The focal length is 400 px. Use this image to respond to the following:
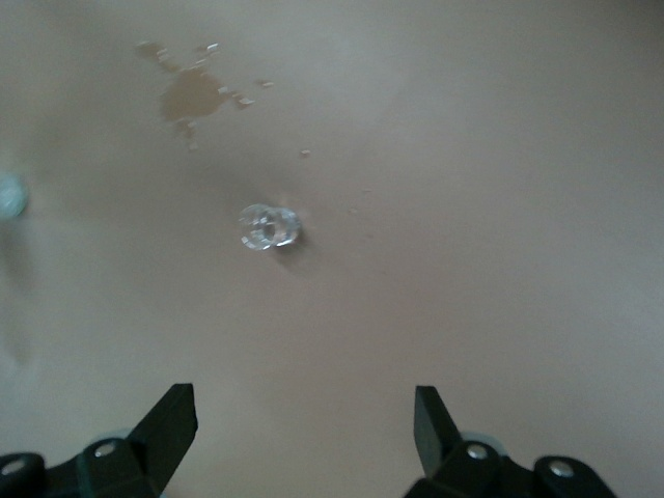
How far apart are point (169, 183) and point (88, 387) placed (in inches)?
13.65

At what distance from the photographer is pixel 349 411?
18.78 inches

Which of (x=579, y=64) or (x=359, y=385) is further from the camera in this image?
(x=359, y=385)

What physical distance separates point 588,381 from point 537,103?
0.917ft

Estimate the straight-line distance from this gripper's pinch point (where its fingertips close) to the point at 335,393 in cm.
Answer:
33.7

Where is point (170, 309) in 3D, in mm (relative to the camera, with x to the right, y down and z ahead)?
(-226, 81, 551)

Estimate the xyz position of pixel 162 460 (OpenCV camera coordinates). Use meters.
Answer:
(-0.053, 0.065, 0.123)

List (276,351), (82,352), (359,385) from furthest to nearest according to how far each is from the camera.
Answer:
(82,352) > (276,351) > (359,385)

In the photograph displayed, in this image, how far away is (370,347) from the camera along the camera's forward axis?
0.463 m

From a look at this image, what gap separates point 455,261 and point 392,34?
254 millimetres

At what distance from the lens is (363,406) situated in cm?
47.1

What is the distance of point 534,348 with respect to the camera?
408 millimetres

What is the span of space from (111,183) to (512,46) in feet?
1.754

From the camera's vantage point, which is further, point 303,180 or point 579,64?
point 303,180

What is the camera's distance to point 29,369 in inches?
25.53

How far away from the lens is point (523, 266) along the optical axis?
40.6 centimetres

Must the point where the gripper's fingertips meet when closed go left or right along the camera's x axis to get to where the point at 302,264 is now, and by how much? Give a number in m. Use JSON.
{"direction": "left", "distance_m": 0.028}

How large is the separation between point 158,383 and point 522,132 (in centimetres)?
56.0

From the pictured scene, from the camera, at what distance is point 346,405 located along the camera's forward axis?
478 mm

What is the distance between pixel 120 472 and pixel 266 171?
42.2cm

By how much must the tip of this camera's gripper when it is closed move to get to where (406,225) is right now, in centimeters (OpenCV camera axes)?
(8.9, -8.7, 27.7)

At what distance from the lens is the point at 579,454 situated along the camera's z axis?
402mm

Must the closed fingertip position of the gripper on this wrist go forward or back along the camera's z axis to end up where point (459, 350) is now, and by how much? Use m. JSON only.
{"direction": "forward", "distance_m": 0.268}

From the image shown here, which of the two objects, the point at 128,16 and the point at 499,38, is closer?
the point at 499,38

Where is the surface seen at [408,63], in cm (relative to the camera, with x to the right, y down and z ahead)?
(7.9, -20.0, 42.8)

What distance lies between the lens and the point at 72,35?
572 mm

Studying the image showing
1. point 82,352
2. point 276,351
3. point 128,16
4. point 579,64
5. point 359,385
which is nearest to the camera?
point 579,64
